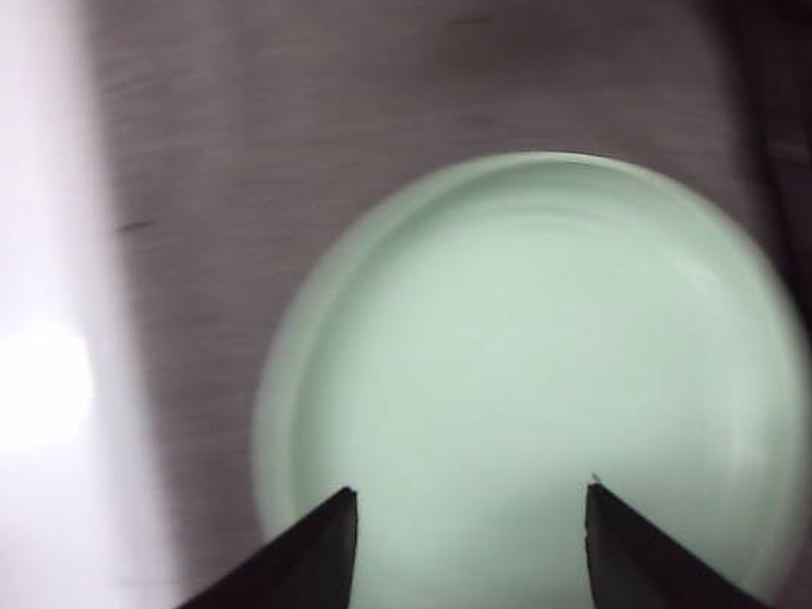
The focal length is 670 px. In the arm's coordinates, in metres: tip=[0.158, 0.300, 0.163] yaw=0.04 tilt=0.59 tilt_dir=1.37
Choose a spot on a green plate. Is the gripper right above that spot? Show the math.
Green plate: pixel (539, 321)
Going straight down, the gripper lands at: (413, 494)
Gap right in the image ≈ 0.049 m
Gap up in the image ≈ 0.069 m
Image right, in the arm's axes = (cos(yaw), sin(yaw)) = (cos(0.04), sin(0.04)) = (0.999, 0.040)
Image up, in the arm's axes = (-sin(yaw), cos(yaw)) = (-0.040, 0.999)
Move = gap right × image right + gap up × image up = 0.049 × (0.999, 0.040) + 0.069 × (-0.040, 0.999) = (0.046, 0.071) m
Target = tip + move = (0.158, 0.300) + (0.046, 0.071) = (0.204, 0.371) m
Distance to move = √(0.046² + 0.071²) = 0.085 m
Lined up (within 0.02 m)? 0.085 ≥ 0.02, so no
